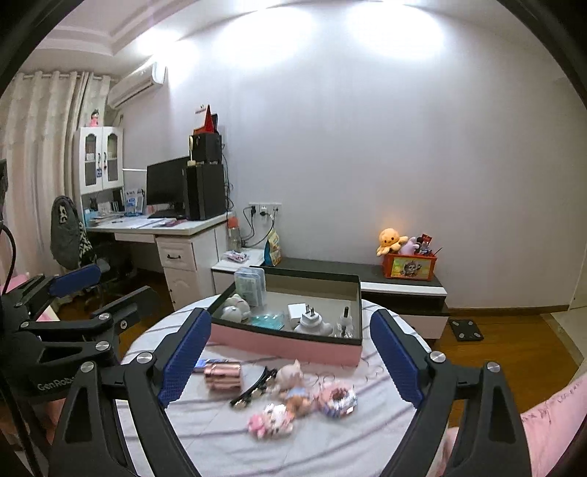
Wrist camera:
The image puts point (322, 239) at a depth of 151.4 cm.
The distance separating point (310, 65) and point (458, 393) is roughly 171.6 cm.
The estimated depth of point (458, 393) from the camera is 5.5 cm.
